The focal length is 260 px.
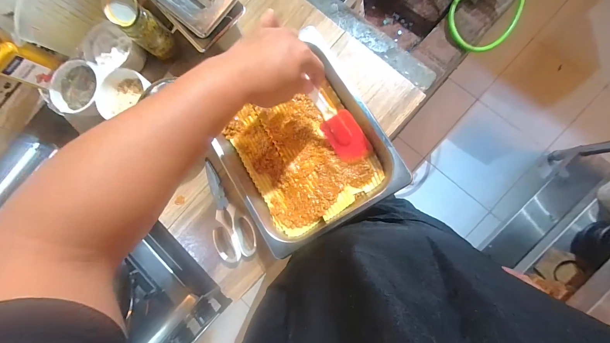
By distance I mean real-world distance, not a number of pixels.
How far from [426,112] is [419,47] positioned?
2.114 ft

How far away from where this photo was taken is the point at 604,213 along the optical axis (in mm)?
819

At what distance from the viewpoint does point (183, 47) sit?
549 millimetres

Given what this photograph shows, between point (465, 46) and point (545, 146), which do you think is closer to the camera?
point (465, 46)

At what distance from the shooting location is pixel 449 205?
132.8 cm

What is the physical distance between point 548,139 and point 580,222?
1.787 ft

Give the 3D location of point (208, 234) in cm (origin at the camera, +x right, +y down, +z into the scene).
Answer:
(-19.3, 12.5, 52.2)

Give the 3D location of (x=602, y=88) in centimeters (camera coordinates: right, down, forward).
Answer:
(144.6, -40.2, 127.2)

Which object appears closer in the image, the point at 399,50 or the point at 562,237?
the point at 399,50

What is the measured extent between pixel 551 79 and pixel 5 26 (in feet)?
6.618

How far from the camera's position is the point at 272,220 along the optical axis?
1.547 feet

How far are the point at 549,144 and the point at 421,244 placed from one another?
1428mm

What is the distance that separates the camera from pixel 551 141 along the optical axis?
1.257m

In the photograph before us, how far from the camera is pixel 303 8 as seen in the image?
528 millimetres

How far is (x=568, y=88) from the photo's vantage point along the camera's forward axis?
4.357 ft

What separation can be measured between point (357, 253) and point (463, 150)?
1269 mm

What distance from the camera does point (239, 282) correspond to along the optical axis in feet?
1.649

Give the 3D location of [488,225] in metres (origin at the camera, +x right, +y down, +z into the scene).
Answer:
(0.875, 0.255, 1.247)

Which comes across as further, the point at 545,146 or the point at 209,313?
the point at 545,146

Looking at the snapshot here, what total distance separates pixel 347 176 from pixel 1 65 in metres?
0.666

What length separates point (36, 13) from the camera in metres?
0.457

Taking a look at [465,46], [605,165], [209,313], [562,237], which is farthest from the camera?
[605,165]

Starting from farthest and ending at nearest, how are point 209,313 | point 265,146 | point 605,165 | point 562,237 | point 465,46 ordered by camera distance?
1. point 605,165
2. point 562,237
3. point 465,46
4. point 209,313
5. point 265,146
